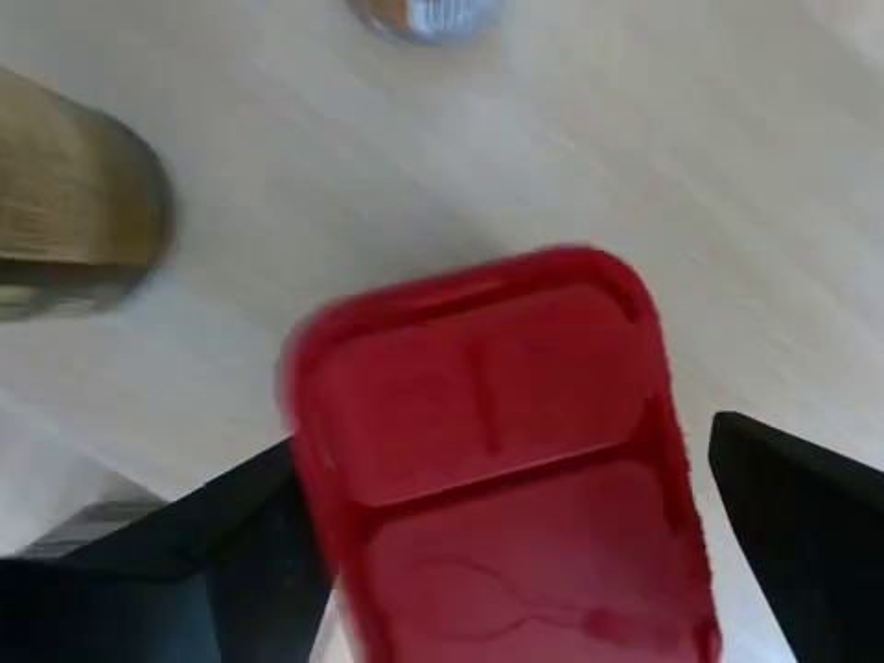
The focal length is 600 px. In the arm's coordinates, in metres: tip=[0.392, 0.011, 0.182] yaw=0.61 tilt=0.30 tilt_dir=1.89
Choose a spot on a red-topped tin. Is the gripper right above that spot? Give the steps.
Red-topped tin: pixel (490, 442)
Going straight down, the gripper lands at: (541, 435)
Error right in the picture ≈ -0.012 m
Error up in the picture ≈ 0.009 m
Picture right, in the arm's axes = (cos(yaw), sin(yaw)) = (cos(0.61), sin(0.61)) = (0.820, 0.573)
Picture up, in the arm's axes = (-sin(yaw), cos(yaw)) = (-0.573, 0.820)
Move = error right × picture right + error up × picture up = -0.012 × (0.820, 0.573) + 0.009 × (-0.573, 0.820) = (-0.015, 0.001) m
Goal = tip + move = (0.392, 0.011) + (-0.015, 0.001) = (0.377, 0.012) m
Length of the move = √((-0.015)² + 0.001²) = 0.015 m
Lined up (within 0.02 m)? 0.015 < 0.02, so yes
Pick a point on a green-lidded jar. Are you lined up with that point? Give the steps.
Green-lidded jar: pixel (26, 221)
Going straight down, the gripper lands at: (541, 435)
Error right in the picture ≈ -0.087 m
Error up in the picture ≈ 0.038 m
Picture right, in the arm's axes = (cos(yaw), sin(yaw)) = (cos(0.61), sin(0.61)) = (0.820, 0.573)
Picture up, in the arm's axes = (-sin(yaw), cos(yaw)) = (-0.573, 0.820)
Move = error right × picture right + error up × picture up = -0.087 × (0.820, 0.573) + 0.038 × (-0.573, 0.820) = (-0.093, -0.019) m
Goal = tip + move = (0.392, 0.011) + (-0.093, -0.019) = (0.299, -0.008) m
Length of the move = √((-0.093)² + (-0.019)²) = 0.095 m
Lined up (within 0.02 m)? 0.095 ≥ 0.02, so no
